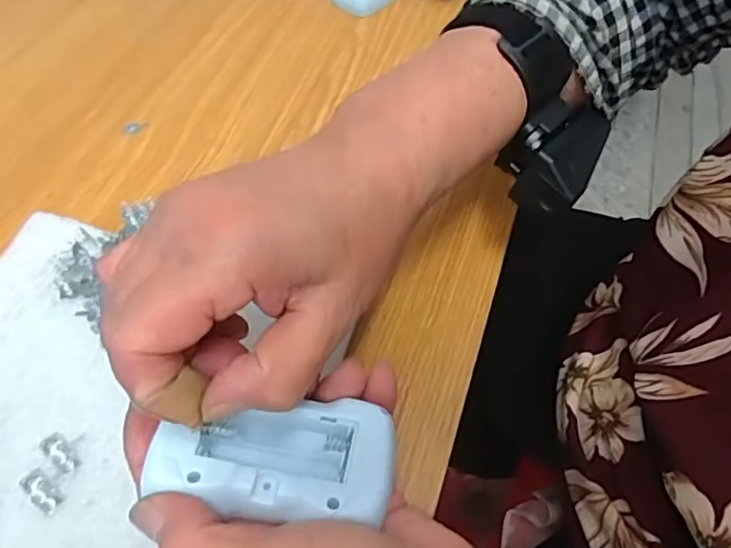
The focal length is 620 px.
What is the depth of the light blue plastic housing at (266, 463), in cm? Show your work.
Edge pixels: (145, 457), (394, 466)
Real size ≈ 9.2 cm
Size in the image = √((394 - 145)² + (466 - 457)²) = 249 px
Distance from the camera = focal length × real size / size in the image = 620 × 9.2 / 249 = 22.9 cm
